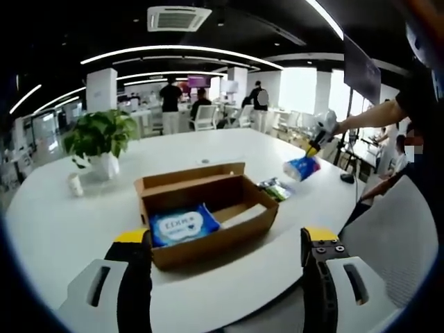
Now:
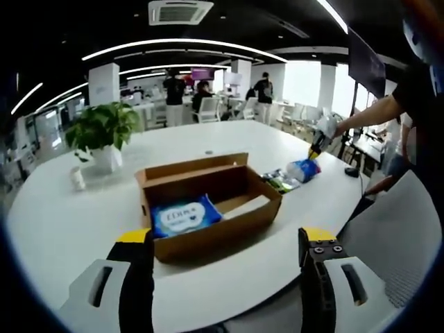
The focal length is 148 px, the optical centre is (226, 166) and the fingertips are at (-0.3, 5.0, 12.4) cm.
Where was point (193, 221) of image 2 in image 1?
[192, 230]
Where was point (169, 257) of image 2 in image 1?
[168, 264]
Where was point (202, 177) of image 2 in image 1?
[200, 186]
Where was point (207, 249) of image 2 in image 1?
[205, 257]
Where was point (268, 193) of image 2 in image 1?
[264, 201]
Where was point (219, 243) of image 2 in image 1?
[217, 251]
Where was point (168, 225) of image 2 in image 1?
[167, 233]
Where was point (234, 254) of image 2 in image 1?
[232, 262]
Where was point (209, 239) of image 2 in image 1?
[207, 248]
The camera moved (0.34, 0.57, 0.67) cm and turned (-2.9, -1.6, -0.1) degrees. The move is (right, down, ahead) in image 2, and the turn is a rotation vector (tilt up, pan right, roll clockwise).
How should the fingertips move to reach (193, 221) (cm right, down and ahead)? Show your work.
Match in image 1: (192, 230)
Lens distortion: small
Without the rotation = (192, 230) rotated by (2.9, 1.6, 0.1) degrees = (197, 221)
Shift in x = 197 − 193 = 4 px, too small to triangulate
Depth by eye ≈ 31.1 cm
Right of the camera ≈ -7.4 cm
Down from the camera ≈ 12.5 cm
From the fingertips = (right, down, depth) − fingertips = (-7.4, 12.5, 31.1) − (-0.3, 5.0, 12.4) = (-7.1, 7.5, 18.7) cm
Between the fingers? no
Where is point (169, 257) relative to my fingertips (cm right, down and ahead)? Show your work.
Match in image 1: (168, 264)
Lens distortion: too large to triangulate
Depth by eye ≈ 23.7 cm
Right of the camera ≈ -11.4 cm
Down from the camera ≈ 18.0 cm
From the fingertips = (right, down, depth) − fingertips = (-11.4, 18.0, 23.7) − (-0.3, 5.0, 12.4) = (-11.1, 13.0, 11.3) cm
Between the fingers? no
